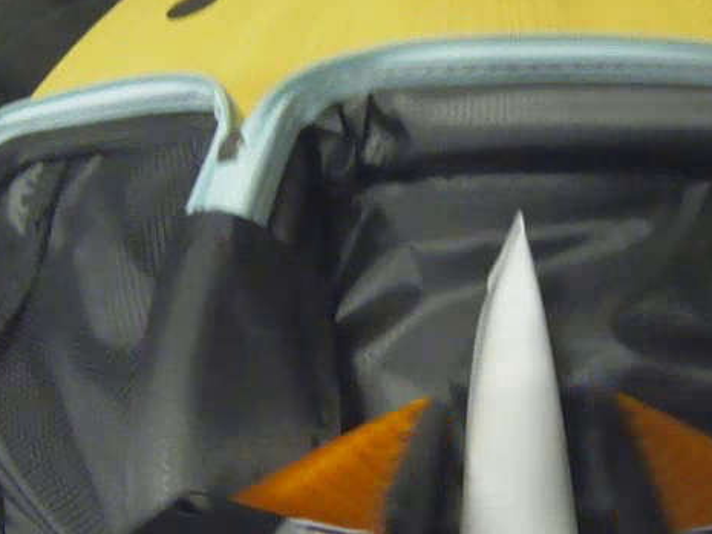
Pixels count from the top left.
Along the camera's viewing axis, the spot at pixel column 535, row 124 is 17.5 cm out.
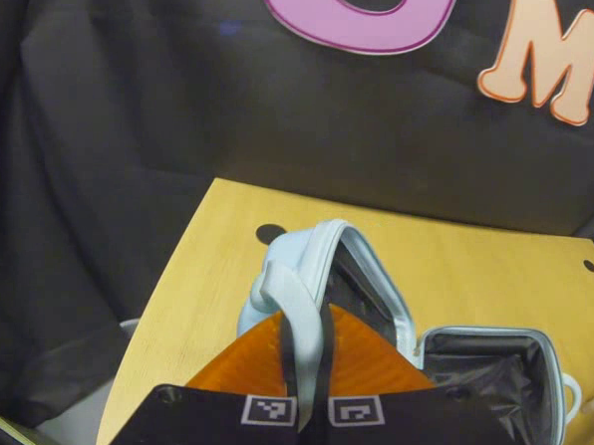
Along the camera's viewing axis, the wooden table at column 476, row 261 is 56.9 cm out.
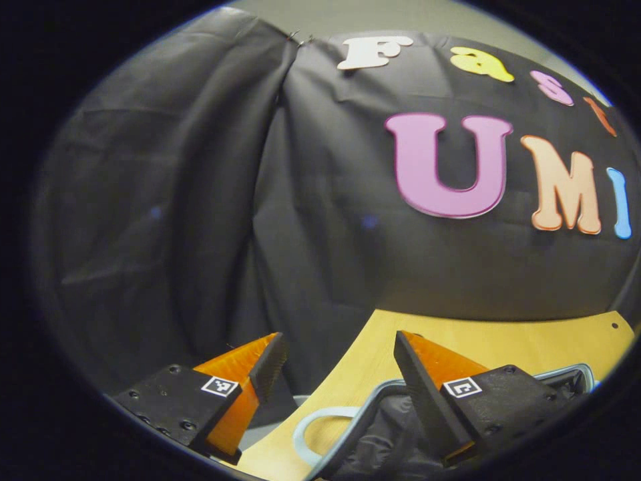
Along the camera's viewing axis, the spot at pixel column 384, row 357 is 38.8 cm out.
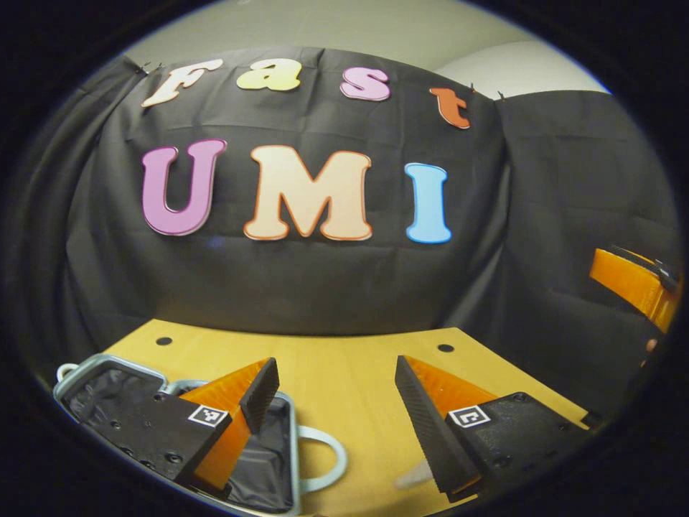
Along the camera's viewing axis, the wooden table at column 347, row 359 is 53.5 cm out.
